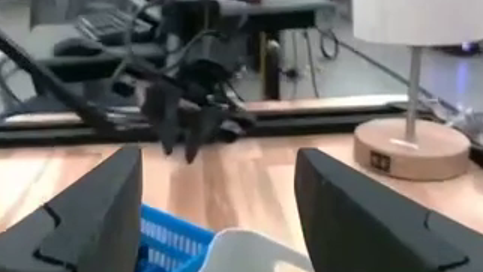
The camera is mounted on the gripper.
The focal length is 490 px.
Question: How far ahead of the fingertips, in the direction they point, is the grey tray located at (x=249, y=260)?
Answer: 202 millimeters along the approach axis.

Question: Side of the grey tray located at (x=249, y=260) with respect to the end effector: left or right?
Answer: Right!

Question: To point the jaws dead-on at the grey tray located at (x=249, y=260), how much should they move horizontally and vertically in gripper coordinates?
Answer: You'd move 46 millimeters right and 199 millimeters down.

